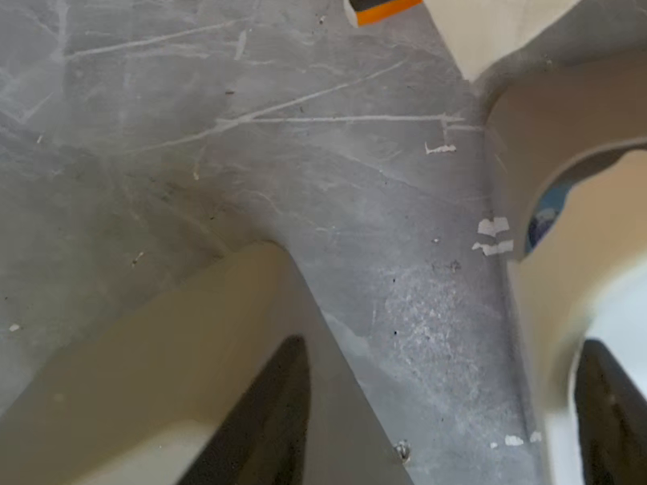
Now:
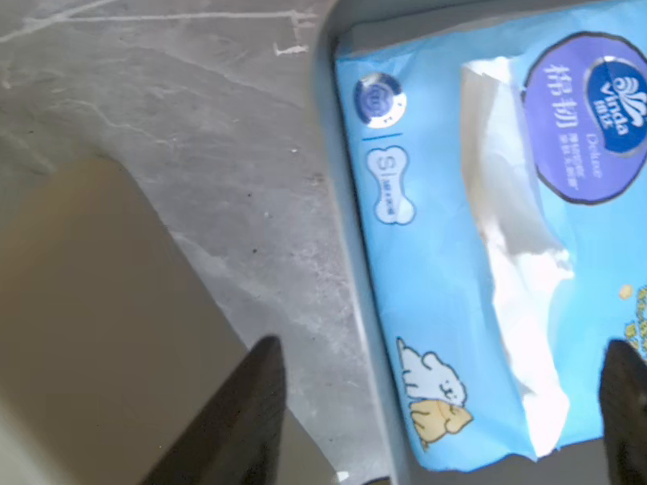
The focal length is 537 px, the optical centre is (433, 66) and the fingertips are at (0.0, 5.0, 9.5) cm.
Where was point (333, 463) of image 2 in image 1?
out of view
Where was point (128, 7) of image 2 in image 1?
[304, 110]
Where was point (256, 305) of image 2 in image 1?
[393, 384]
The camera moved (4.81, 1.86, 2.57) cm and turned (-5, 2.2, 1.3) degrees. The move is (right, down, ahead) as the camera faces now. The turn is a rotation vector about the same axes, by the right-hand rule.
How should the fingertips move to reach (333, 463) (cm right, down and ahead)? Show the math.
In image 1: out of view, so can't triangulate
Estimated depth ≈ 23.9 cm
Right of the camera ≈ -4.5 cm
Down from the camera ≈ 16.6 cm
Offset = (right, down, depth) - fingertips = (-4.5, 16.6, 23.9) - (0.0, 5.0, 9.5) = (-4.5, 11.6, 14.4) cm
Between the fingers? no
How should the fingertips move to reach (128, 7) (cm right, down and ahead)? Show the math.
In image 1: (304, 110)
Lens distortion: small
Corrected for the turn = (304, 110) rotated by (5, -2.2, -1.3) degrees = (283, 66)
Shift in x = 283 - 128 = 155 px
Pixels from centre = 283 - 433 = -150 px
Depth = (focal length · move right - pixels from centre · move ahead) / shift = (537 · 4.81 - (-150) · 2.57) / 155 = (2582.97 - (-385.5)) / 155 = 2968.47 / 155 = 19.2 cm
Right of the camera = (x - centre x) · depth / focal length = (128 - 433) · 19.2 / 537 = -10.9 cm
Down from the camera = (y - centre y) · depth / focal length = (7 - 66) · 19.2 / 537 = -2.1 cm
Offset = (right, down, depth) - fingertips = (-10.9, -2.1, 19.2) - (0.0, 5.0, 9.5) = (-10.9, -7.1, 9.7) cm
Between the fingers? no
